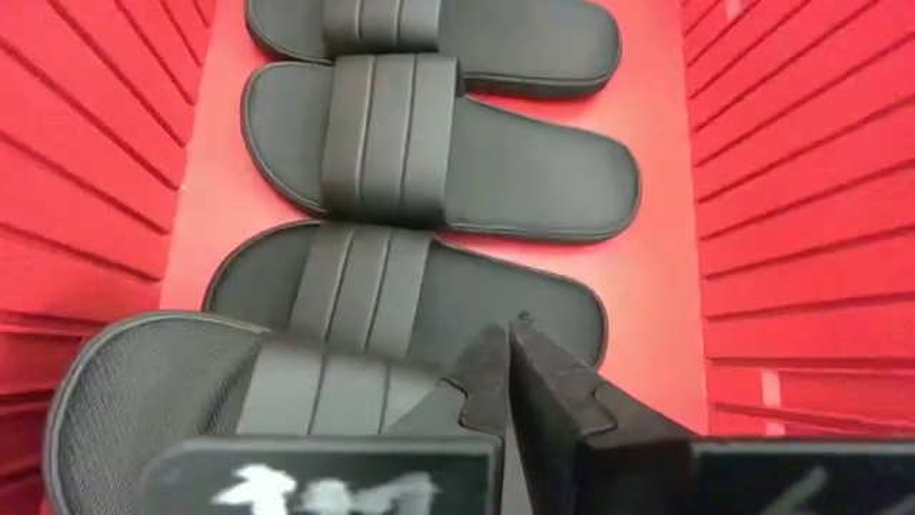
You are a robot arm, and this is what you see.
Would the ribbed strap at x=395, y=90 make it through a 0.17 meters-wide passage?
Yes.
How far does the textured footbed at x=541, y=180 lie from the point of view of this shot, in meters?
0.34 meters.
How far from the textured footbed at x=541, y=180 is the ribbed strap at x=395, y=90, in meters?
0.12 meters.
